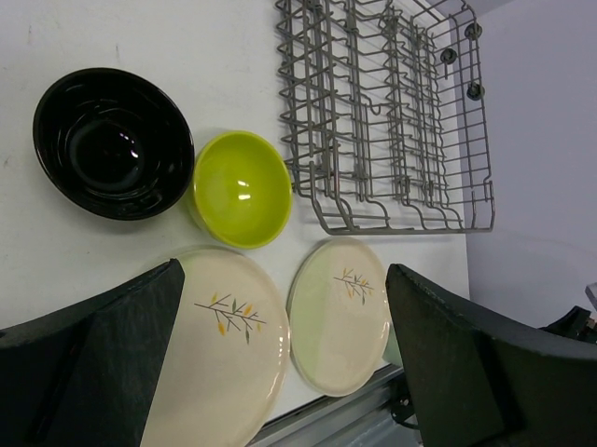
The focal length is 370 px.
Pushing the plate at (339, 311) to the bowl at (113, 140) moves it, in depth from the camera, closer
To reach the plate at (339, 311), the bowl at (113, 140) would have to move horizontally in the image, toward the right.
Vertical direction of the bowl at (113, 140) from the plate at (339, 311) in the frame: up
